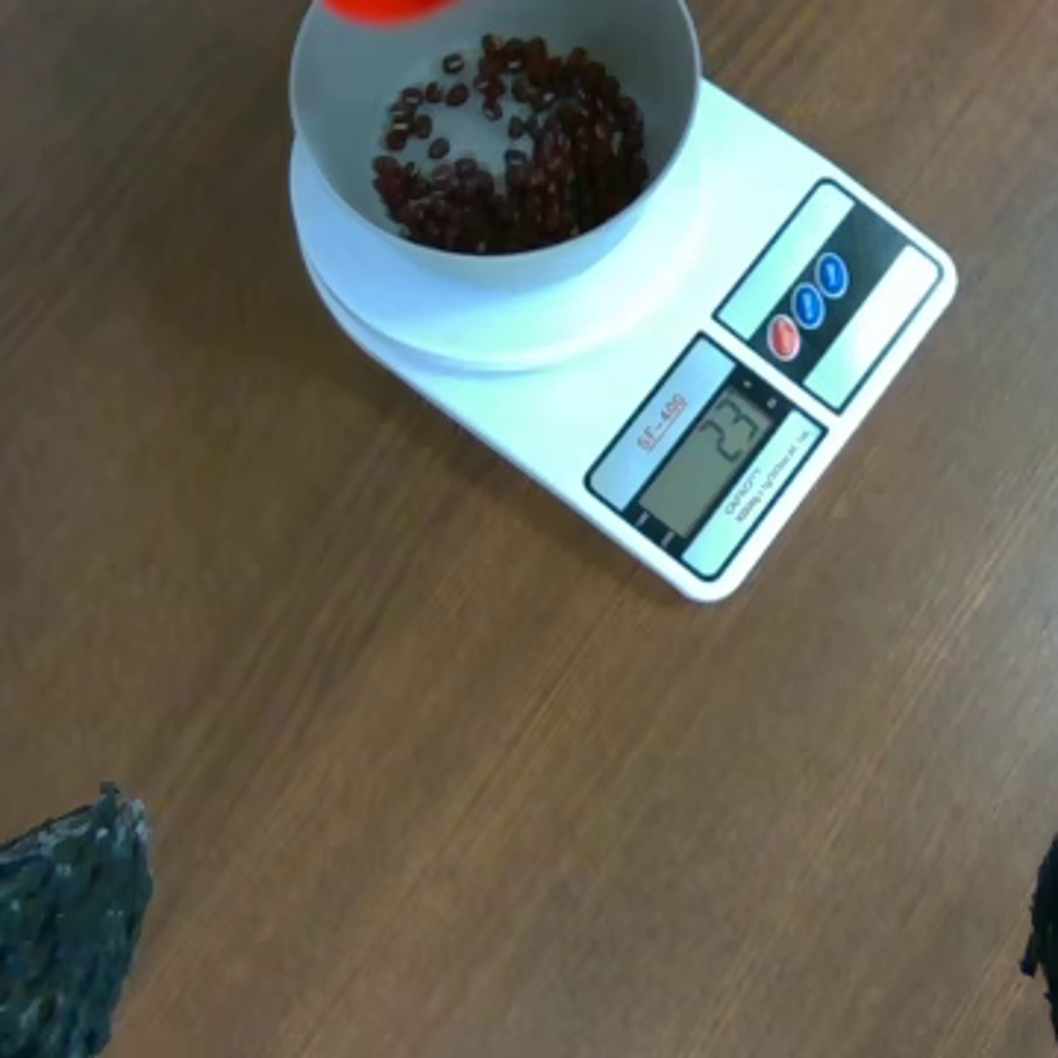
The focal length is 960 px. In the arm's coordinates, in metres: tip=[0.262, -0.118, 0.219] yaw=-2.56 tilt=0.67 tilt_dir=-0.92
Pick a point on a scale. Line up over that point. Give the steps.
Scale: pixel (668, 380)
Where the gripper would land: (638, 777)
Gap right in the picture ≈ 0.010 m
Gap up in the picture ≈ 0.131 m
Picture right, in the arm's axes = (cos(yaw), sin(yaw)) = (cos(-2.56), sin(-2.56)) = (-0.836, -0.549)
Picture up, in the arm's axes = (-sin(yaw), cos(yaw)) = (0.549, -0.836)
Move = gap right · picture right + gap up · picture up = 0.010 · (-0.836, -0.549) + 0.131 · (0.549, -0.836) = (0.064, -0.115) m
Target = tip + move = (0.262, -0.118) + (0.064, -0.115) = (0.326, -0.233) m
Distance to move = √(0.064² + (-0.115)²) = 0.132 m
Already lined up (within 0.02 m)? 0.132 ≥ 0.02, so no
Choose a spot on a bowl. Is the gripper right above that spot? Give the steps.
Bowl: pixel (360, 60)
Where the gripper would land: (638, 777)
Gap right in the picture ≈ -0.089 m
Gap up in the picture ≈ 0.224 m
Picture right, in the arm's axes = (cos(yaw), sin(yaw)) = (cos(-2.56), sin(-2.56)) = (-0.836, -0.549)
Picture up, in the arm's axes = (-sin(yaw), cos(yaw)) = (0.549, -0.836)
Move = gap right · picture right + gap up · picture up = -0.089 · (-0.836, -0.549) + 0.224 · (0.549, -0.836) = (0.197, -0.138) m
Target = tip + move = (0.262, -0.118) + (0.197, -0.138) = (0.459, -0.256) m
Distance to move = √(0.197² + (-0.138)²) = 0.241 m
Lined up (within 0.02 m)? 0.241 ≥ 0.02, so no
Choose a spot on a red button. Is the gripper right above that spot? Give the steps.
Red button: pixel (786, 336)
Where the gripper would land: (638, 777)
Gap right in the picture ≈ 0.050 m
Gap up in the picture ≈ 0.148 m
Picture right, in the arm's axes = (cos(yaw), sin(yaw)) = (cos(-2.56), sin(-2.56)) = (-0.836, -0.549)
Picture up, in the arm's axes = (-sin(yaw), cos(yaw)) = (0.549, -0.836)
Move = gap right · picture right + gap up · picture up = 0.050 · (-0.836, -0.549) + 0.148 · (0.549, -0.836) = (0.039, -0.151) m
Target = tip + move = (0.262, -0.118) + (0.039, -0.151) = (0.301, -0.269) m
Distance to move = √(0.039² + (-0.151)²) = 0.156 m
Lined up (within 0.02 m)? 0.156 ≥ 0.02, so no
